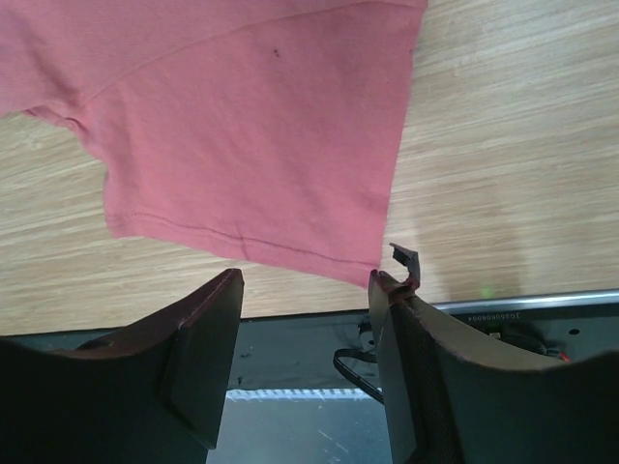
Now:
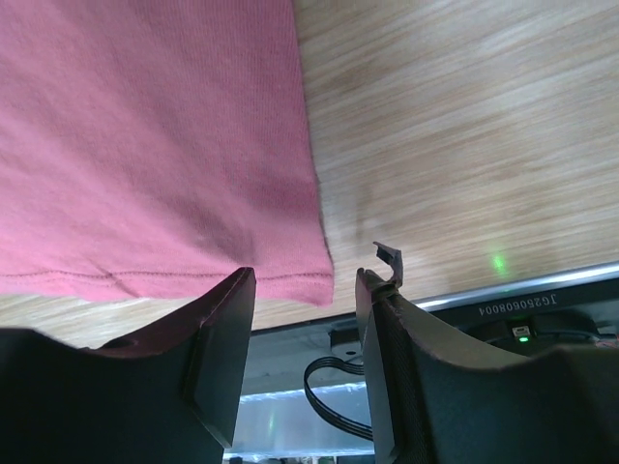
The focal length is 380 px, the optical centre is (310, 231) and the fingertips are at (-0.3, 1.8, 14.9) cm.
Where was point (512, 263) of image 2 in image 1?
[491, 281]
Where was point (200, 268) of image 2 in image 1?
[299, 244]
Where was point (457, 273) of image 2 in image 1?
[457, 283]
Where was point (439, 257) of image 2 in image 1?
[447, 267]
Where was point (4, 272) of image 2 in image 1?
[179, 222]
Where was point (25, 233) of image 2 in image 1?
[210, 198]
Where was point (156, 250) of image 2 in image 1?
[279, 226]
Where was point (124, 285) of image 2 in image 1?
[245, 249]
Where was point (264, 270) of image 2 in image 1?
[338, 253]
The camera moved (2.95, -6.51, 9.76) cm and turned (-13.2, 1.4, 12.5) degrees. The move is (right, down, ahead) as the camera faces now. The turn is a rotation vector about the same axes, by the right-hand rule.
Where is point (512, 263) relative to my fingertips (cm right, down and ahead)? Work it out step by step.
Match in image 1: (491, 281)
Lens distortion: small
Without the rotation = (491, 281) rotated by (13.2, -1.4, -12.5) degrees = (478, 154)
Parallax in y = 154 - 263 = -109 px
Pixels from centre = 154 - 231 = -77 px
Depth = (focal length * move down - pixels from centre * move ahead) / parallax = (380 * (-6.51) - (-77) * 9.76) / (-109) = (-2473.8 - (-751.52)) / (-109) = -1722.28 / (-109) = 15.8 cm
Right of the camera = (x - centre x) * depth / focal length = (512 - 310) * 15.8 / 380 = 8.4 cm
Down from the camera = (y - centre y) * depth / focal length = (263 - 231) * 15.8 / 380 = 1.3 cm
Offset = (right, down, depth) - fingertips = (8.4, 1.3, 15.8) - (-0.3, 1.8, 14.9) = (8.7, -0.5, 0.9) cm
If I closed now, would that point be between the fingertips? no
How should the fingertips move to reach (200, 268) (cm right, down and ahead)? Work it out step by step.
Match in image 1: (299, 244)
Lens distortion: small
Without the rotation = (299, 244) rotated by (13.2, -1.4, -12.5) degrees = (283, 159)
Parallax in y = 159 - 268 = -109 px
Pixels from centre = 159 - 231 = -72 px
Depth = (focal length * move down - pixels from centre * move ahead) / parallax = (380 * (-6.51) - (-72) * 9.76) / (-109) = (-2473.8 - (-702.72)) / (-109) = -1771.08 / (-109) = 16.2 cm
Right of the camera = (x - centre x) * depth / focal length = (200 - 310) * 16.2 / 380 = -4.7 cm
Down from the camera = (y - centre y) * depth / focal length = (268 - 231) * 16.2 / 380 = 1.6 cm
Offset = (right, down, depth) - fingertips = (-4.7, 1.6, 16.2) - (-0.3, 1.8, 14.9) = (-4.4, -0.2, 1.3) cm
If I closed now, would that point be between the fingertips? maybe
